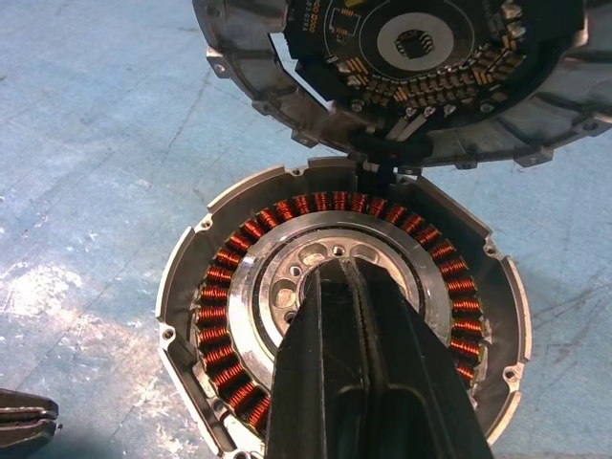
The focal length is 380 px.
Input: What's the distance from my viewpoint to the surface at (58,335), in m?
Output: 0.134 m.
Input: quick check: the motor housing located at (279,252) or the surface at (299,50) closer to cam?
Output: The surface at (299,50).
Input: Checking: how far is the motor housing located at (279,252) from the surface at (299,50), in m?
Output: 0.055 m.
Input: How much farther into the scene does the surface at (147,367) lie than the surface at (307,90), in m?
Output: 0.025 m.
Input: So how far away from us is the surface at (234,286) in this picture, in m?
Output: 0.110 m.
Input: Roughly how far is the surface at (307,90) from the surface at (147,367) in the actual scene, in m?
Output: 0.104 m.
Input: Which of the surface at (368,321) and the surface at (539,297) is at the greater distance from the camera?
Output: The surface at (539,297).
